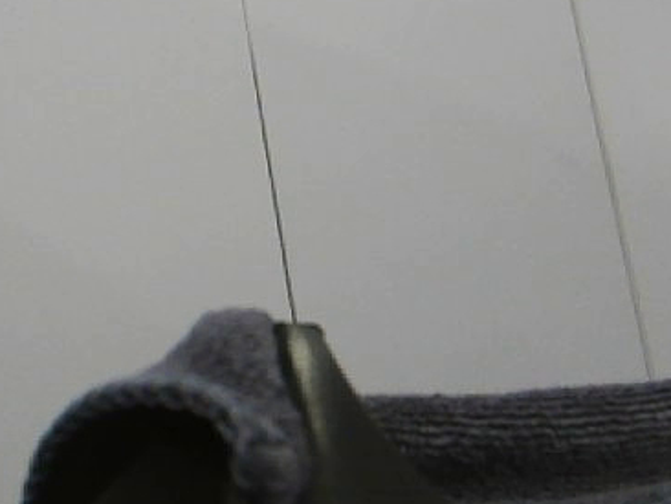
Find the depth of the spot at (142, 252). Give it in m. 0.835 meters
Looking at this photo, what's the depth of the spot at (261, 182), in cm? 88.6 centimeters
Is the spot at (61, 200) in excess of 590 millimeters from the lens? Yes
